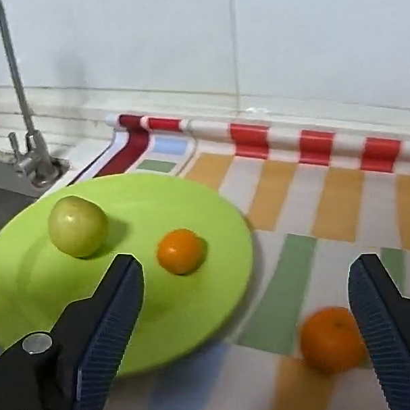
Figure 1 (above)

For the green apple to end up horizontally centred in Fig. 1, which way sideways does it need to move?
Right.

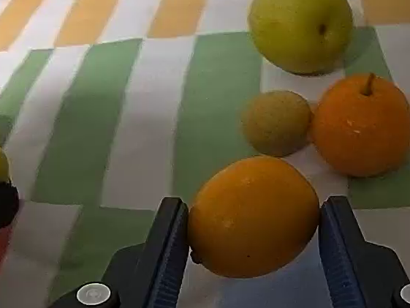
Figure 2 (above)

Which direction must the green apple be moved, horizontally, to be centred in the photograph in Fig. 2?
Left.

